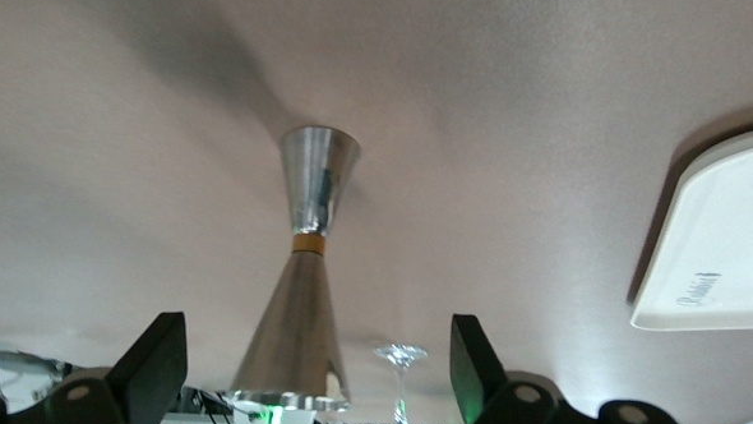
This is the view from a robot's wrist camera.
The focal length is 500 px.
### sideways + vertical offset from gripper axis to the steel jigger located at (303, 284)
0.8 cm to the left, 1.0 cm up

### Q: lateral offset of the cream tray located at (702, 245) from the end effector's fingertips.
23.3 cm to the right

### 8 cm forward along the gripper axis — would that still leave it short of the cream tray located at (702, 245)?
yes

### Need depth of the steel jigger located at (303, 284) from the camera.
19.7 cm

